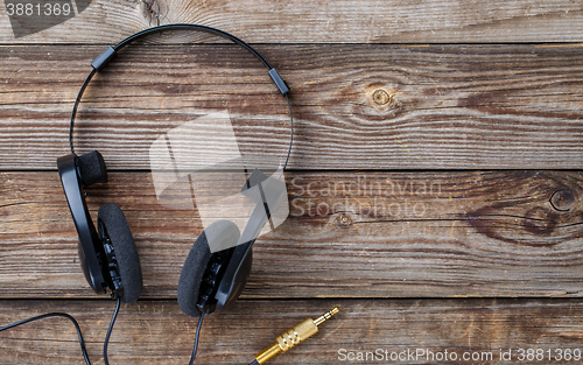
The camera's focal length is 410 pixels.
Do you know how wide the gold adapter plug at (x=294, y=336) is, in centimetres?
roughly 0.9cm

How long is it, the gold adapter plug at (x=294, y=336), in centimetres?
roughly 5.8cm

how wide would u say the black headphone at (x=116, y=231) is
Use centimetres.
roughly 14.3cm

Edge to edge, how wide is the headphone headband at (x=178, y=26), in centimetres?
roughly 10.5cm

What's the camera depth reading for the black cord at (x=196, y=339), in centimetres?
roughly 23.0cm

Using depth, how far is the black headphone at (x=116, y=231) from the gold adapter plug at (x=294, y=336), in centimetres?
roughly 11.4cm

